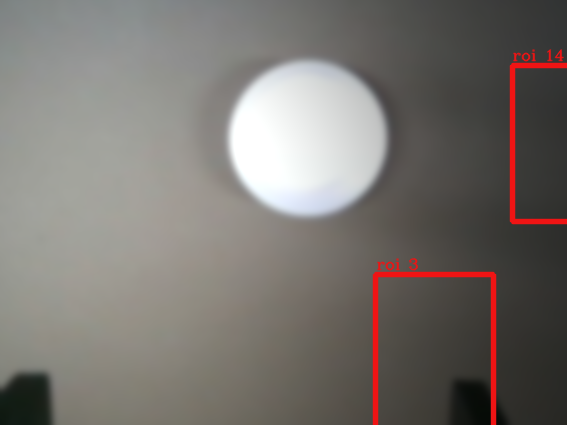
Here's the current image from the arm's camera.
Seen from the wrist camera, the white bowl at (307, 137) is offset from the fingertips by 2.0 centimeters right.
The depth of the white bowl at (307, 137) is 55.3 centimeters.
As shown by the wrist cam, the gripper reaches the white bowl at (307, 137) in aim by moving up.
